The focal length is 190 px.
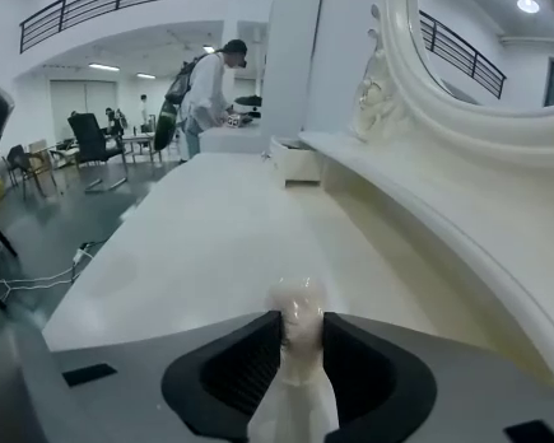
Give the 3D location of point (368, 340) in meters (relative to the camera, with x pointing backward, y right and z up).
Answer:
(-0.067, 0.037, -0.050)

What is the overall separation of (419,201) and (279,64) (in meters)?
1.12

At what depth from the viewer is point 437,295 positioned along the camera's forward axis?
0.15 metres

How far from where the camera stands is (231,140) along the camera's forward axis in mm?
1105

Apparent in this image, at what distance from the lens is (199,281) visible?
16.6 cm

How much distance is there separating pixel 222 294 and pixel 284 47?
1.19 meters

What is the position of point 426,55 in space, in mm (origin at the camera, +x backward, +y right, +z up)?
(-195, 233, 277)

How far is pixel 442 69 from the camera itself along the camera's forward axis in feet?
0.58

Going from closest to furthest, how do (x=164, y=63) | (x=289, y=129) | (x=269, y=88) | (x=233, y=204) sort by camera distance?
1. (x=233, y=204)
2. (x=269, y=88)
3. (x=289, y=129)
4. (x=164, y=63)

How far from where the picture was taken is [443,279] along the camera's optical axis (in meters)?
0.16

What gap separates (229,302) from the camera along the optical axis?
0.496 ft

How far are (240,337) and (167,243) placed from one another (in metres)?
0.17

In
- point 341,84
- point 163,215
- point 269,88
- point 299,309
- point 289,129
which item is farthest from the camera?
point 289,129

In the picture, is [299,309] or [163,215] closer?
[299,309]

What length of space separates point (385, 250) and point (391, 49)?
353 millimetres

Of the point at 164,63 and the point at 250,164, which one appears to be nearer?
the point at 250,164

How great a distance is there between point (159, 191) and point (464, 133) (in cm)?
44.9

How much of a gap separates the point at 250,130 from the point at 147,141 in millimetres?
3173

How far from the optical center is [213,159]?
52.2cm

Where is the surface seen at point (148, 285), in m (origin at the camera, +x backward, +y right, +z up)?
(-0.155, -0.115, -0.057)

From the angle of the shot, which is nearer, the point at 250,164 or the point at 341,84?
the point at 250,164

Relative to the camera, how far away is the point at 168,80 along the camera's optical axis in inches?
131.52

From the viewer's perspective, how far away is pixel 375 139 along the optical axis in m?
0.33
